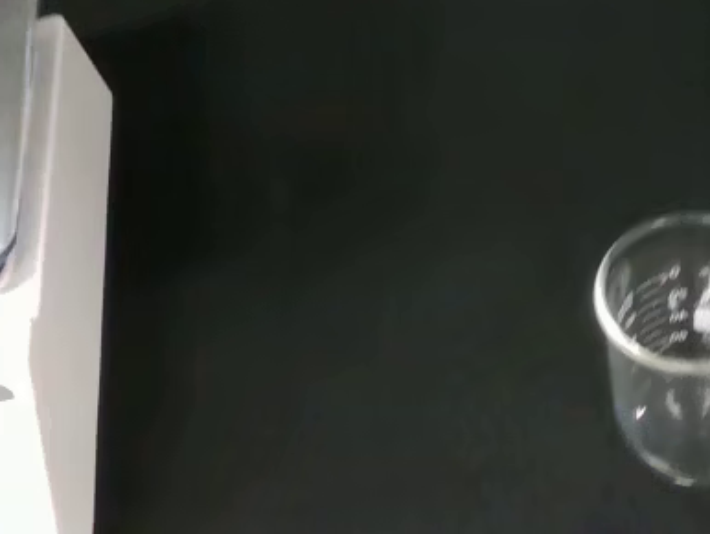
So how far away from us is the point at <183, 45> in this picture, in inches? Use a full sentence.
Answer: The camera sees the point at <183, 45> at a depth of 20.6 in.
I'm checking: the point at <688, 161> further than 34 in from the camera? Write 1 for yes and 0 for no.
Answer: 0
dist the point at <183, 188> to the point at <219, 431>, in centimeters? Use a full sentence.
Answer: The distance from the point at <183, 188> to the point at <219, 431> is 11.8 cm.
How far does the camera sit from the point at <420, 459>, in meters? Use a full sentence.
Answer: The distance between the lens and the point at <420, 459> is 0.371 m.
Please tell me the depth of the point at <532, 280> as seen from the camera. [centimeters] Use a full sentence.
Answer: In this image, the depth of the point at <532, 280> is roughly 40.1 cm.
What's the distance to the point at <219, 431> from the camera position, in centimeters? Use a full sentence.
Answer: The point at <219, 431> appears at a camera distance of 39.6 cm.
